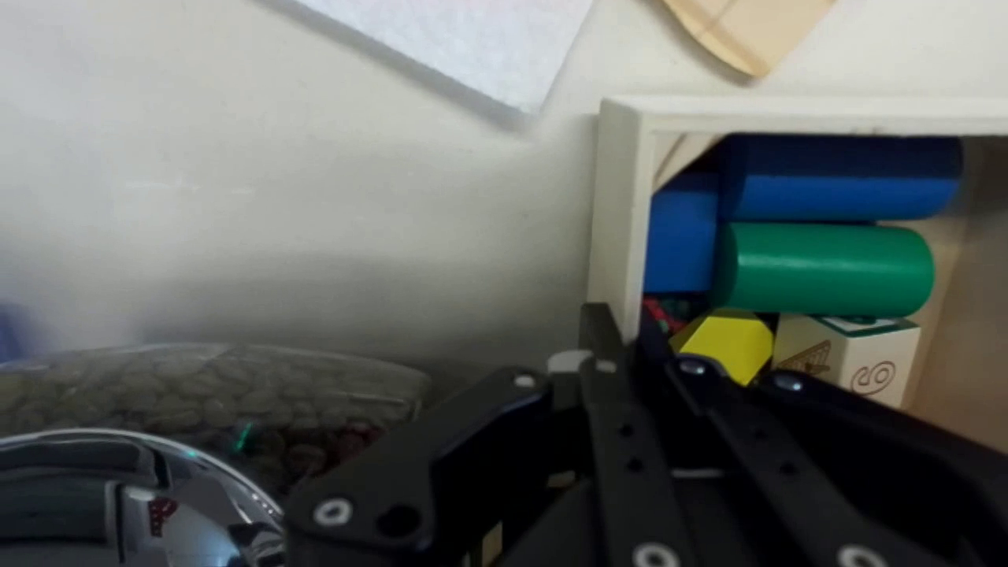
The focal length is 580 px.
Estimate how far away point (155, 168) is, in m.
0.199
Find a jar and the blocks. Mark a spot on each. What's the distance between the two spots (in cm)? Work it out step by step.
Jar: pixel (213, 385), depth: about 15.8 cm
Blocks: pixel (823, 267), depth: about 16.7 cm
Difference across the image: about 17.4 cm
Depth difference = 16.7 - 15.8 = 0.9 cm
Total distance = sqrt(difference across the image^2 + depth difference^2) = sqrt(17.4^2 + 0.9^2) = 17.4 cm
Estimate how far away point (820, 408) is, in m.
0.111
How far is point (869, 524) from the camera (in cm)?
7.4
